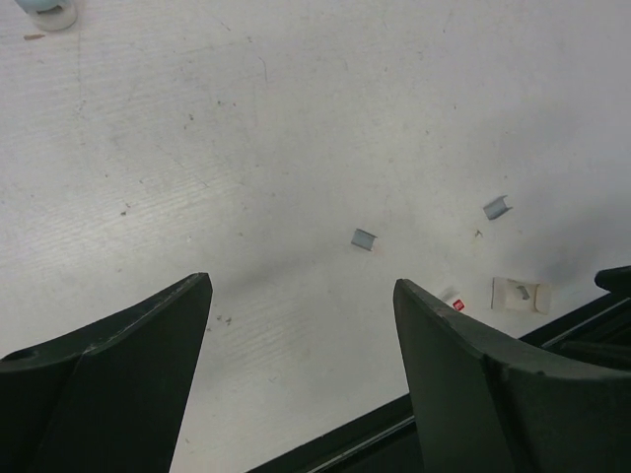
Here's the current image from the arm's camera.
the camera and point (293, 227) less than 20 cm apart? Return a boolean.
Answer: false
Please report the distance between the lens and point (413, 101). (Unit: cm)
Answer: From where the picture was taken, point (413, 101) is about 33.4 cm away.
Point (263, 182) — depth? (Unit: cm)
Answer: Seen from the camera, point (263, 182) lies at a depth of 29.8 cm.
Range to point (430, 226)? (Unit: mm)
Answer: The distance between the lens and point (430, 226) is 335 mm.
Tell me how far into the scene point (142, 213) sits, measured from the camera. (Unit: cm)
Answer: Seen from the camera, point (142, 213) lies at a depth of 27.5 cm.
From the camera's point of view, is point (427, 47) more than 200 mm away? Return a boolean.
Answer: true
